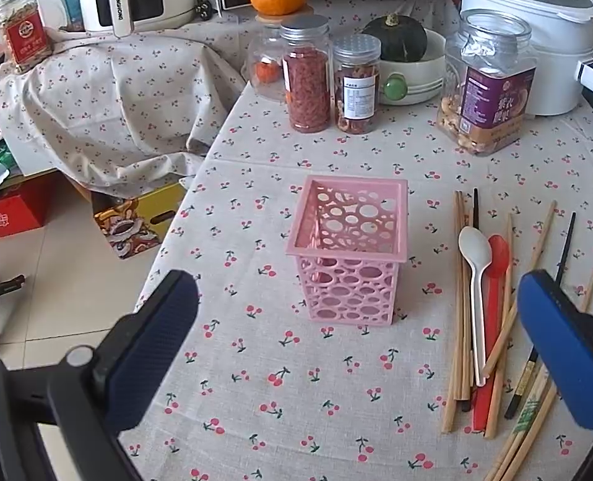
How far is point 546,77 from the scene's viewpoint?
0.386 meters

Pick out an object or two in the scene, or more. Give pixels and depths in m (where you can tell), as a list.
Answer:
- nut jar (489, 86): 0.342 m
- white spoon (475, 267): 0.306 m
- squash (403, 56): 0.454 m
- pink perforated holder (348, 250)
- white electric pot (546, 38): 0.345 m
- cherry-print tablecloth (311, 428): 0.256 m

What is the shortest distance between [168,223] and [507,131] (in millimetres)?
654

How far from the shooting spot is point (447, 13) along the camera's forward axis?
2.075 feet

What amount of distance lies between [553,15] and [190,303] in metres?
0.480

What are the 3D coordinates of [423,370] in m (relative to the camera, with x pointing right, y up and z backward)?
(0.093, -0.105, -0.273)

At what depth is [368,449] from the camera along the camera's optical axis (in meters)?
0.240

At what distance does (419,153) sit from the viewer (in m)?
0.435

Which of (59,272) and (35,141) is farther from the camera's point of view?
(59,272)

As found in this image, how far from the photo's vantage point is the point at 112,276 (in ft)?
2.502

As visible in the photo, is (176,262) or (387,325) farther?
(176,262)

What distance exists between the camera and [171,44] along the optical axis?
562 millimetres

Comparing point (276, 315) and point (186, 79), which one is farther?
point (186, 79)

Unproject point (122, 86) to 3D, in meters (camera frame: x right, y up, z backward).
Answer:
(-0.312, 0.247, -0.573)

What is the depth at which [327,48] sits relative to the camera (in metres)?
0.400

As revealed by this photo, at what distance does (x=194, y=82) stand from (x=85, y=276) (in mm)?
493

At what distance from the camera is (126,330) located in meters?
0.087

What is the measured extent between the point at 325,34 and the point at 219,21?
0.296m
